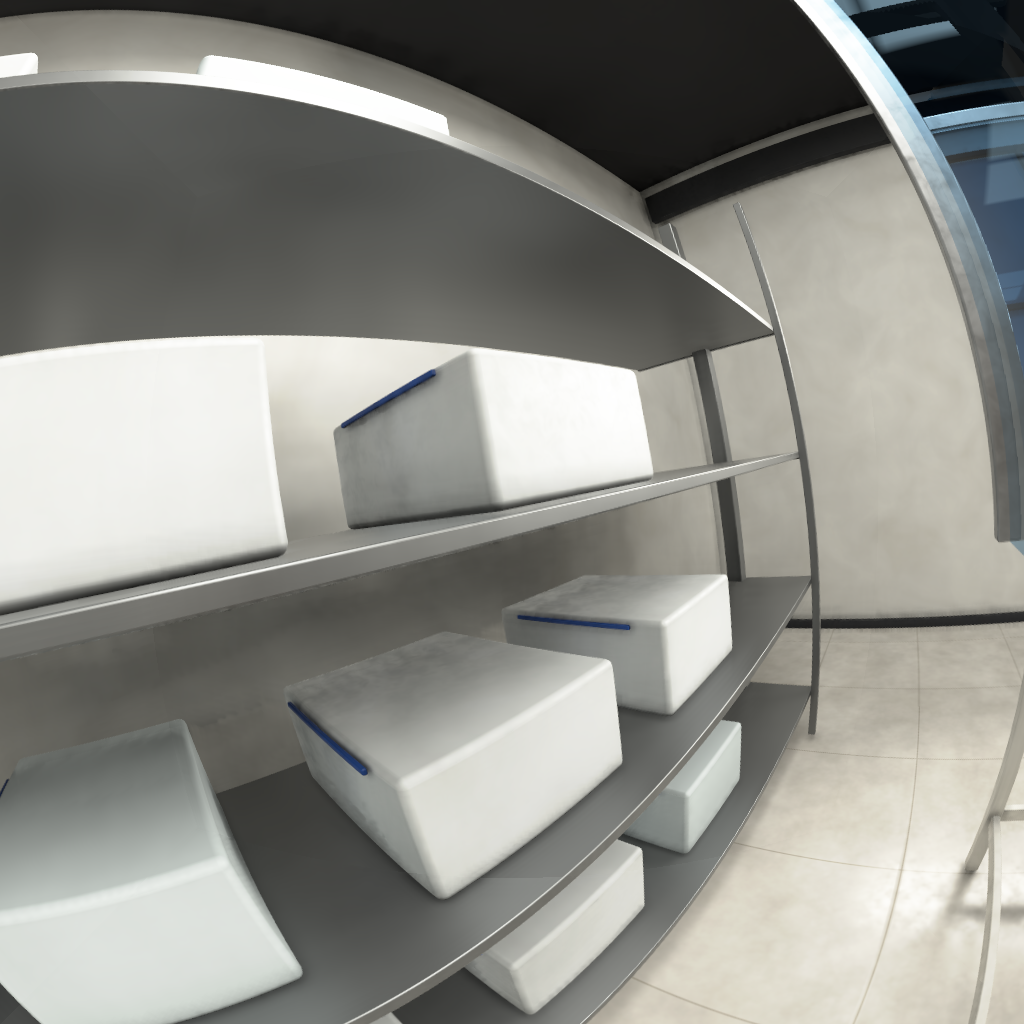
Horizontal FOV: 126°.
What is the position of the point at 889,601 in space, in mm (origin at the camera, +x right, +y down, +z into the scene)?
(2250, 534, 2104)

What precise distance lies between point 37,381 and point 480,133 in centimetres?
228.4

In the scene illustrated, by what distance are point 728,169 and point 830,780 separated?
11.029 feet

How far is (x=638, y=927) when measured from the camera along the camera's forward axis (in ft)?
2.192

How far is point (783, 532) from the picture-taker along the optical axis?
8.472 ft

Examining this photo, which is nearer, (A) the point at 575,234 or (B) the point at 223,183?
(B) the point at 223,183

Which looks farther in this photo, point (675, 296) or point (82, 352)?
point (675, 296)

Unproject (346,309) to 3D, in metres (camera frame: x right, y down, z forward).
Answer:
(-0.323, -0.395, 0.812)

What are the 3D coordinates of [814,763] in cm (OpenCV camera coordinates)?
(110.2, 91.6, 127.4)

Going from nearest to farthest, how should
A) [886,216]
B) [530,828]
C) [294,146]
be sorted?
[294,146] < [530,828] < [886,216]

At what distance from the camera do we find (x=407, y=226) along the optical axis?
57.6 centimetres

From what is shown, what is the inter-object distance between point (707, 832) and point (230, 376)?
1314 mm

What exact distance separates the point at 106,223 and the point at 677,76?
2.701 m

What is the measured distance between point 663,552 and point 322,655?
1.819m

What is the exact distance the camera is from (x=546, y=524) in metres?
0.467

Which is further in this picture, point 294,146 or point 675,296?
point 675,296

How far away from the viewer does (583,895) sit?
0.617 m

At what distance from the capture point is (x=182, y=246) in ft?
1.461

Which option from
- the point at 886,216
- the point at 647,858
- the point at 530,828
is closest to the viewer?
the point at 530,828

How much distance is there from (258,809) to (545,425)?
0.807 metres

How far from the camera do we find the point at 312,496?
115.6 cm

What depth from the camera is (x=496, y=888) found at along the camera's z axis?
441 mm

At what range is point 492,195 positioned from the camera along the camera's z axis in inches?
21.08
